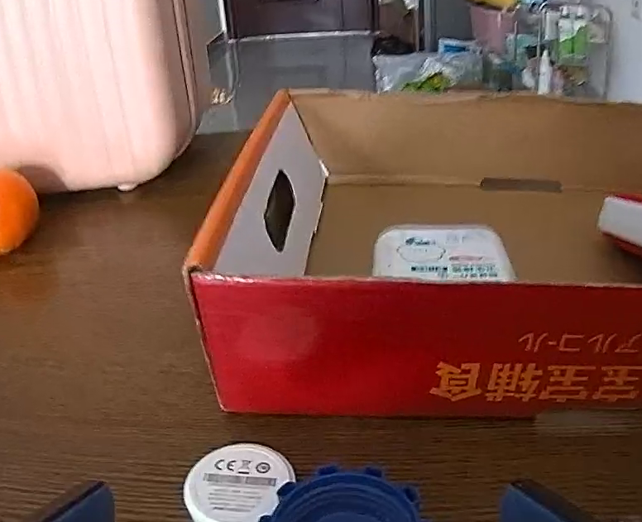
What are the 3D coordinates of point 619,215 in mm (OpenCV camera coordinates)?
(150, -26, 286)

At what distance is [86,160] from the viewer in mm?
426

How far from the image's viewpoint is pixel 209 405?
25.7 centimetres

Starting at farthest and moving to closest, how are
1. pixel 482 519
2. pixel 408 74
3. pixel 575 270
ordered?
pixel 408 74 > pixel 575 270 > pixel 482 519

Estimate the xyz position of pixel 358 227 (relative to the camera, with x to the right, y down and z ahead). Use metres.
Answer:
(0.023, -0.021, 0.380)

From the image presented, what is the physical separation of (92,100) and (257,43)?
14.095ft

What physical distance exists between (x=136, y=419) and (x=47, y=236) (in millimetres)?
208

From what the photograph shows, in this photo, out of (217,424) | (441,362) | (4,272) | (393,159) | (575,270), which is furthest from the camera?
(393,159)

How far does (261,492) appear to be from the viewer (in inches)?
8.05

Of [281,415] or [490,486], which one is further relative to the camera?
[281,415]

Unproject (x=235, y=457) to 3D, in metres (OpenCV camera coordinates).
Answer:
(-0.032, 0.072, 0.219)

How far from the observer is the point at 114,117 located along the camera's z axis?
409mm

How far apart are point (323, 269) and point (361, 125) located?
12.0cm

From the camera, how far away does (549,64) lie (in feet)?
5.979

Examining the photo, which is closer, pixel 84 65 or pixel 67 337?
pixel 67 337

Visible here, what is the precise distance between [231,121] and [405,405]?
286.8 cm

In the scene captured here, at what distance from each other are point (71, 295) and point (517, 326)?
0.820 ft

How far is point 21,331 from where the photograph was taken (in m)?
0.313

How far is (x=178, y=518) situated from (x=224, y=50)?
4.478m

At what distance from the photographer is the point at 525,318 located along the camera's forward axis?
204 millimetres

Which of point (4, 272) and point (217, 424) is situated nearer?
point (217, 424)

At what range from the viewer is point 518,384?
8.80 inches

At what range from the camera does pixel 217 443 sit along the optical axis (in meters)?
0.238
